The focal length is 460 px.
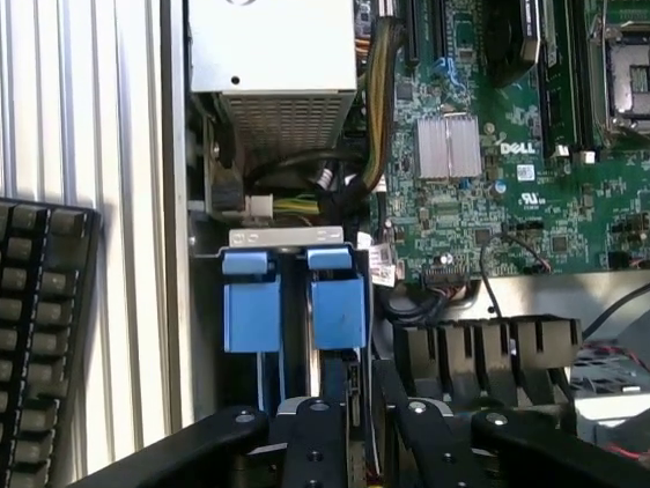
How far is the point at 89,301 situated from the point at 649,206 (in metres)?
0.419

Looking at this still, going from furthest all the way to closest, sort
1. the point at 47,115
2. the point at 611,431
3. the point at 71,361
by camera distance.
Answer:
the point at 47,115 > the point at 71,361 > the point at 611,431

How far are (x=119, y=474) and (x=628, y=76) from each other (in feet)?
1.334

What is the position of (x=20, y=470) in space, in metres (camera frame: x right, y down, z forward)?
(-0.191, 0.142, 0.285)

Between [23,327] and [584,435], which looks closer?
[584,435]

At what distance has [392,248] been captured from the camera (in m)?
0.322

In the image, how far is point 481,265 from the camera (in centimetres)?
31.0

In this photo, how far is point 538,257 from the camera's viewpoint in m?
0.313

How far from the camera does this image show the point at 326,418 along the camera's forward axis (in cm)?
10.3

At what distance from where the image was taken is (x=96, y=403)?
0.326 meters

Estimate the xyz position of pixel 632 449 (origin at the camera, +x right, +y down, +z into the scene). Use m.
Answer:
(0.143, 0.095, 0.212)

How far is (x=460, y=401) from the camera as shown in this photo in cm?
24.2

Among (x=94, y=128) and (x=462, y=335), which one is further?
(x=94, y=128)

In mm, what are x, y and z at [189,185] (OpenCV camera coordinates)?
(-51, -22, 170)

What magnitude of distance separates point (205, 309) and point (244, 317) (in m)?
0.021

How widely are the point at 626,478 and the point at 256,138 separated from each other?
20.2 centimetres

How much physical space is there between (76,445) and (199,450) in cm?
29.9

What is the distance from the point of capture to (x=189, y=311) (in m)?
0.160

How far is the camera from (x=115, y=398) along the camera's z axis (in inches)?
12.89

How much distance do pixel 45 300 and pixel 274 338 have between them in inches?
7.78

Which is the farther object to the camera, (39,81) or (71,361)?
(39,81)

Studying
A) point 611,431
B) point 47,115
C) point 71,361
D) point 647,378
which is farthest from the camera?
point 47,115

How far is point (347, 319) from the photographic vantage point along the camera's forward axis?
179 millimetres
